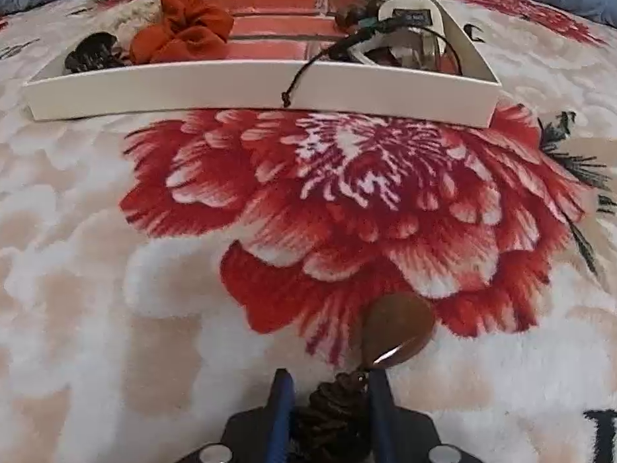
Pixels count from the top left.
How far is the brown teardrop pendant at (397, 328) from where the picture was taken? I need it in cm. 14.2cm
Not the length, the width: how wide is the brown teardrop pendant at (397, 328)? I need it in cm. 2.9cm
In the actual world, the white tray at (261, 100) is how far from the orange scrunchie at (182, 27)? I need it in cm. 10.4cm
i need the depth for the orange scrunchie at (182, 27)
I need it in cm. 25.2cm
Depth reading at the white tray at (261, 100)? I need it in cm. 23.5cm
